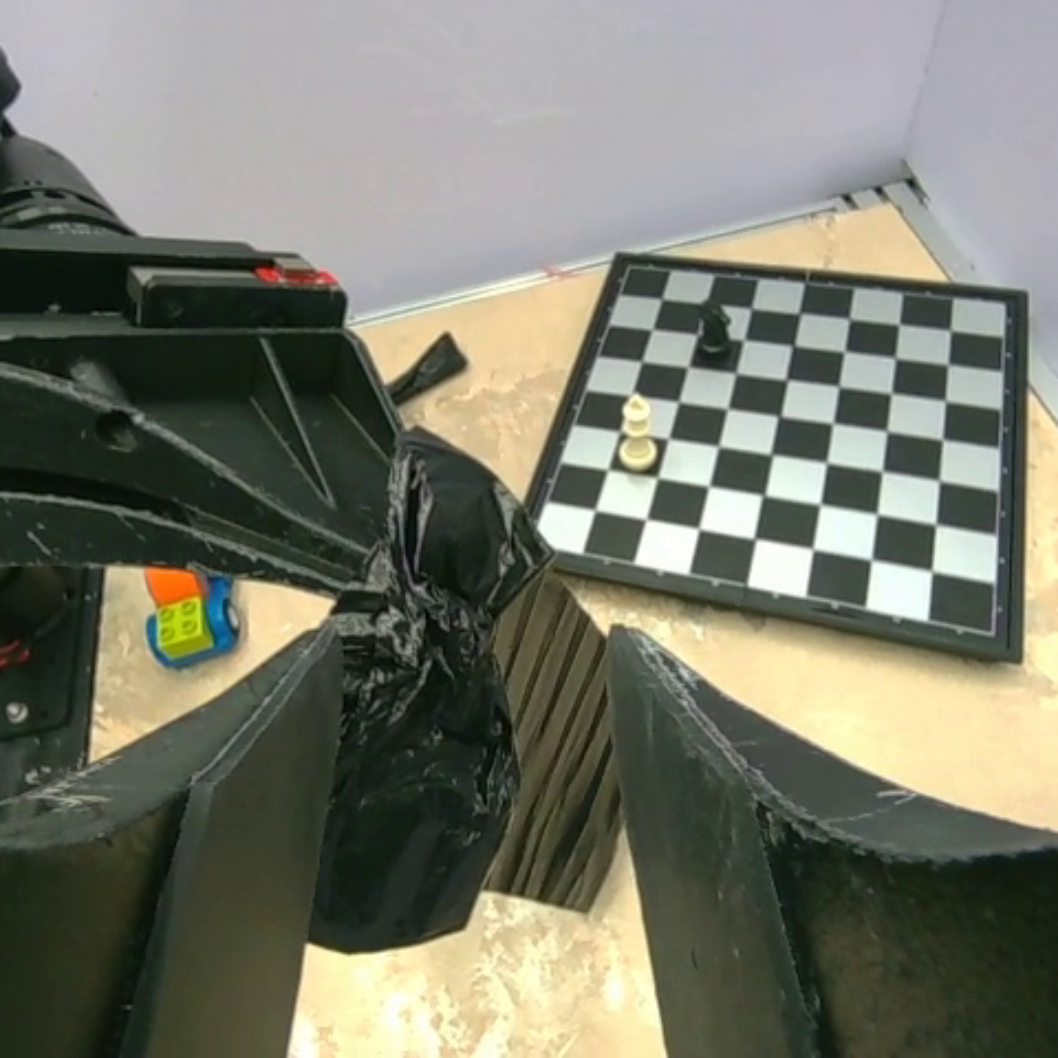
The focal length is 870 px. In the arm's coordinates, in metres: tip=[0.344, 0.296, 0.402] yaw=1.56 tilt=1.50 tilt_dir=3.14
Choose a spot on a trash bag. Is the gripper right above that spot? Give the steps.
Trash bag: at (428, 765)
Where the gripper would land: (480, 678)
Gap right in the picture ≈ -0.011 m
Gap up in the picture ≈ -0.015 m
Picture right, in the arm's axes = (cos(yaw), sin(yaw)) = (cos(1.56), sin(1.56)) = (0.011, 1.000)
Picture up, in the arm's axes = (-sin(yaw), cos(yaw)) = (-1.000, 0.011)
Move = gap right · picture right + gap up · picture up = -0.011 · (0.011, 1.000) + (-0.015) · (-1.000, 0.011) = (0.015, -0.011) m
Goal = tip + move = (0.344, 0.296) + (0.015, -0.011) = (0.359, 0.285) m
Distance to move = √(0.015² + (-0.011)²) = 0.019 m
Lined up (within 0.02 m)? 0.019 < 0.02, so yes
